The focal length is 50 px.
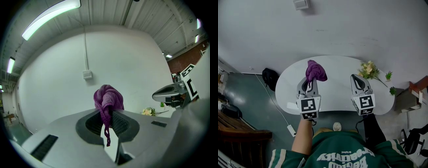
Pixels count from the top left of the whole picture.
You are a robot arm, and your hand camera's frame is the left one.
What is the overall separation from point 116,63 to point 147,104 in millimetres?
708

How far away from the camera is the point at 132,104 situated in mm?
522

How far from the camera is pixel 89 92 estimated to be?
1.648 ft

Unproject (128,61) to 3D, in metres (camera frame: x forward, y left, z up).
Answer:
(0.597, -0.306, 0.291)

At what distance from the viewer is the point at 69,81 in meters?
0.49

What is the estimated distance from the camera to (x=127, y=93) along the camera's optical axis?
0.54 m

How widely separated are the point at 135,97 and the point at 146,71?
17.41 inches

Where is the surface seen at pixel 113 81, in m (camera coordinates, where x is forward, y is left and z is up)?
(0.541, -0.079, 0.022)

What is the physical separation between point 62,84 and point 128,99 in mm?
800

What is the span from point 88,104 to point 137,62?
82.6 centimetres

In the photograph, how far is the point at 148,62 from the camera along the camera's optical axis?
0.64m

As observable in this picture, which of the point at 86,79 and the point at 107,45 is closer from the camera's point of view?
the point at 86,79

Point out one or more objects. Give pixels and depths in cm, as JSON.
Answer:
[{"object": "cloth", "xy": [108, 100], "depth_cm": 9.7}]

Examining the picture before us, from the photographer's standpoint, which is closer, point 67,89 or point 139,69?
point 67,89

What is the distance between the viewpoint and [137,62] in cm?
61.1

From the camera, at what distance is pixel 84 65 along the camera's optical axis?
535 mm

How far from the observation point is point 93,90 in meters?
0.51

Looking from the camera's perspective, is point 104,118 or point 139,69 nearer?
point 104,118
